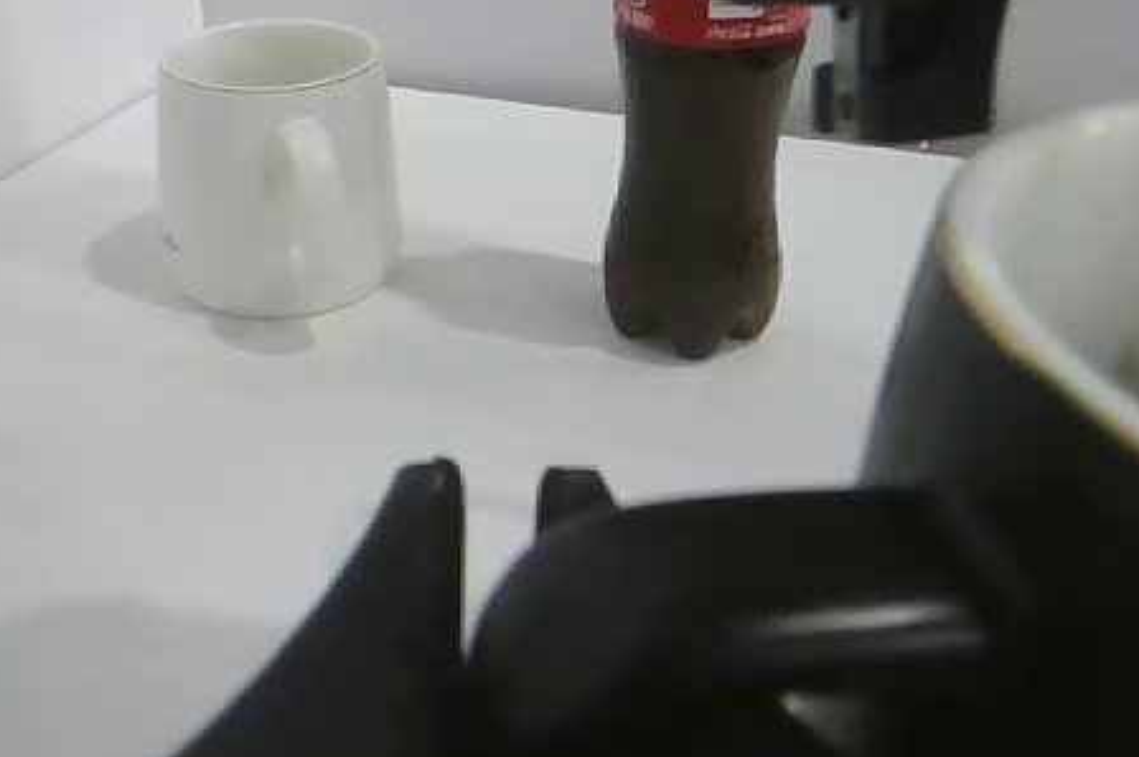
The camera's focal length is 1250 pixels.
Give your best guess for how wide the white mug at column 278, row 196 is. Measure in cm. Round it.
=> ~8 cm
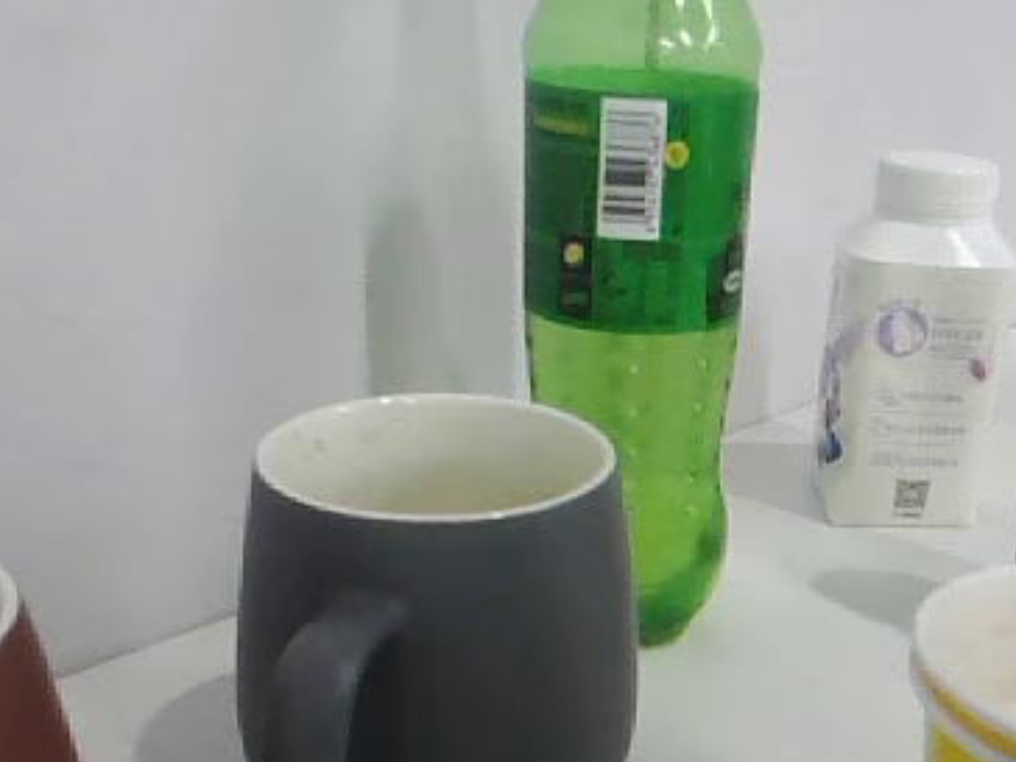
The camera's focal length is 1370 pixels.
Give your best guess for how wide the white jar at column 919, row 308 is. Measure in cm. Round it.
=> ~6 cm
